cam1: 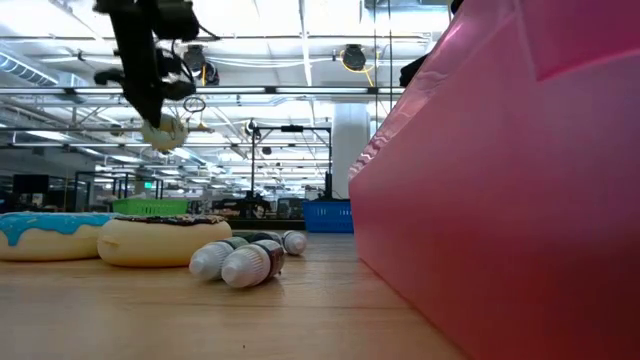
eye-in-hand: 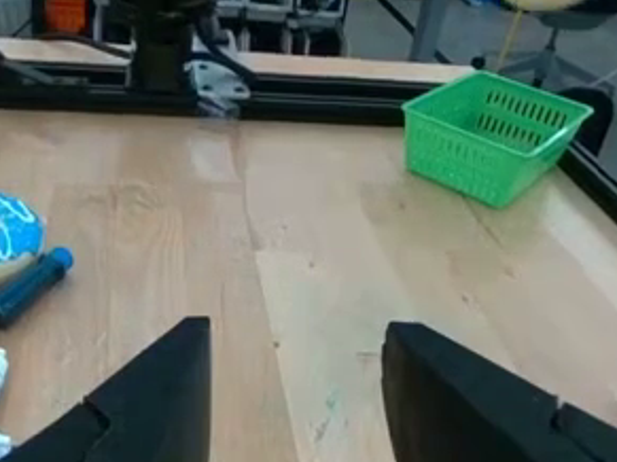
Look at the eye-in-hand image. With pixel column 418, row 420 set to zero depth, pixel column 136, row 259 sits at 34 cm.
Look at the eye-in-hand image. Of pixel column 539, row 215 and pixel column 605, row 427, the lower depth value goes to pixel column 605, row 427.
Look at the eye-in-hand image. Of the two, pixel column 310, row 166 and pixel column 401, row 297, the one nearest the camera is pixel column 401, row 297.
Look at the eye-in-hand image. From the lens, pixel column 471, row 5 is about 393 cm away.
